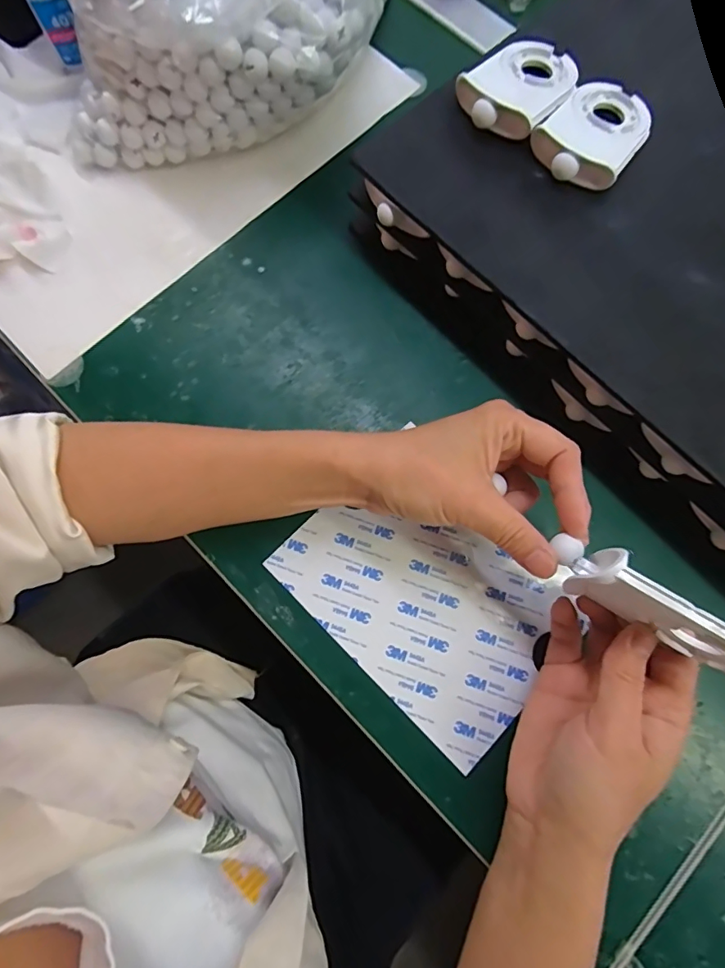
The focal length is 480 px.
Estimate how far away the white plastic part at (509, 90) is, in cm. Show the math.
Endpoints: (473, 125), (553, 47)
Actual size ≈ 7.3 cm
Apparent size = sqrt((553 - 473)^2 + (125 - 47)^2) = 112 px
Depth = focal length * actual size / apparent size = 480 * 7.3 / 112 = 31.3 cm
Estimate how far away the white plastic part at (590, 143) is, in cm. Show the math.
Endpoints: (553, 177), (637, 95)
Actual size ≈ 7.5 cm
Apparent size = sqrt((637 - 553)^2 + (177 - 95)^2) = 117 px
Depth = focal length * actual size / apparent size = 480 * 7.5 / 117 = 30.8 cm
